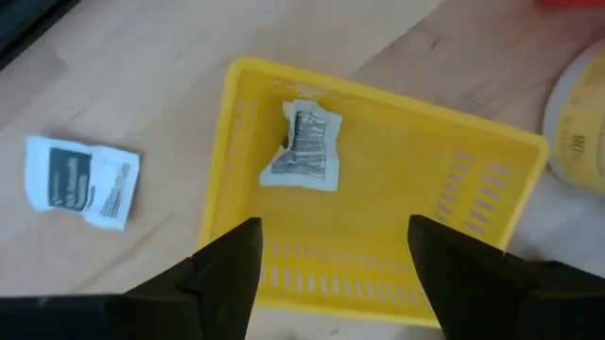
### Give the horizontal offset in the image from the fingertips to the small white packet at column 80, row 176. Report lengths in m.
Probably 0.137 metres left.

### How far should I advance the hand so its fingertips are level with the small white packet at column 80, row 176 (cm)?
Something like 6.4 centimetres.

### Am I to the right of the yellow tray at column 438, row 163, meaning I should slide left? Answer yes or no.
no

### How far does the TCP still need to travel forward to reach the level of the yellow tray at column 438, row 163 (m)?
0.091 metres more.

